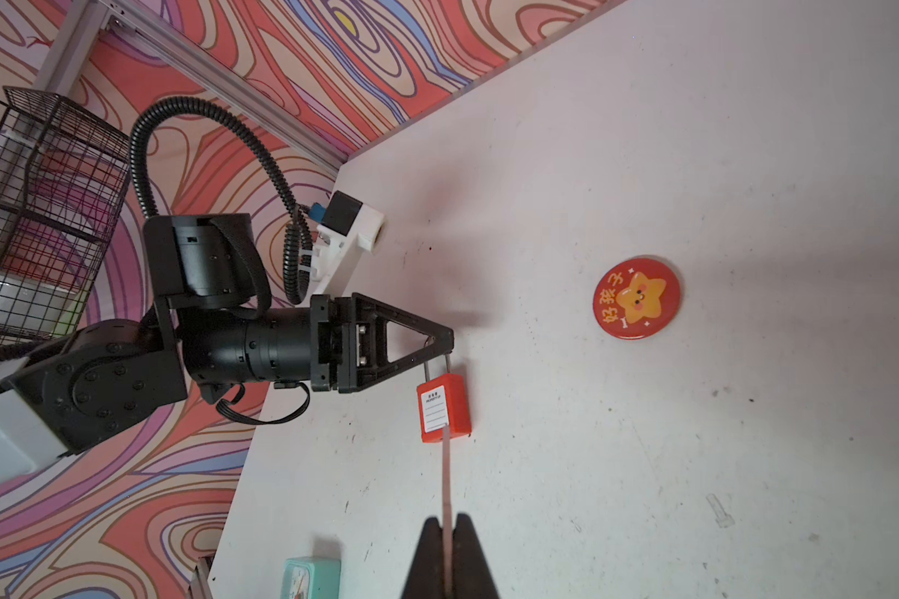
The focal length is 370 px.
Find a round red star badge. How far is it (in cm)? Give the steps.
Position in the image: (639, 289)
Edge pixels: (619, 264), (654, 333)
Span in pixels = √((654 − 619)² + (333 − 264)²) = 77 px
True span ≈ 4.8 cm
Depth = focal length × true span / span in pixels = 370 × 4.8 / 77 = 23.1 cm
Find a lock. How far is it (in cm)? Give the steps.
Position in the image: (443, 391)
Edge pixels: (418, 400), (466, 395)
Span in pixels = √((466 − 418)² + (400 − 395)²) = 48 px
True span ≈ 4.2 cm
Depth = focal length × true span / span in pixels = 370 × 4.2 / 48 = 32.4 cm
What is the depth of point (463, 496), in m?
0.280
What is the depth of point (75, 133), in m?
0.482
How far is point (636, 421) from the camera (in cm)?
21.1
